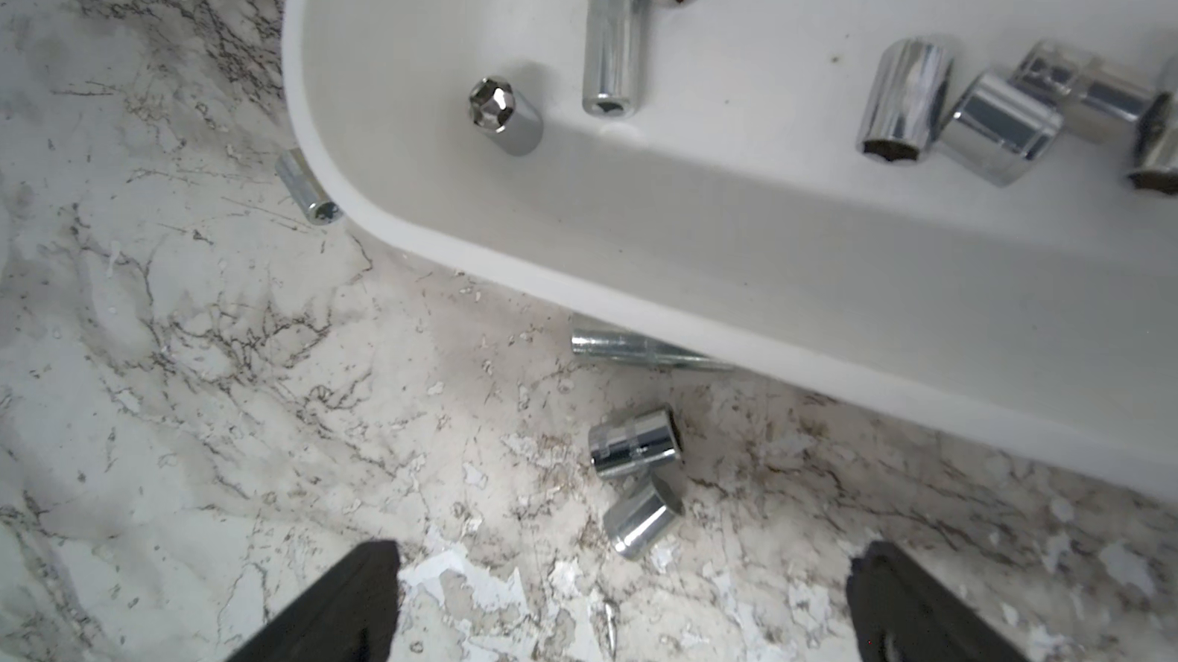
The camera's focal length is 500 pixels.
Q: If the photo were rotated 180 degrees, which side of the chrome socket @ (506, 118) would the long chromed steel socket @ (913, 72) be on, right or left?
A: left
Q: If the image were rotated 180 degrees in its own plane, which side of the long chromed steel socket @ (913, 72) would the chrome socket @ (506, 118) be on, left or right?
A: right
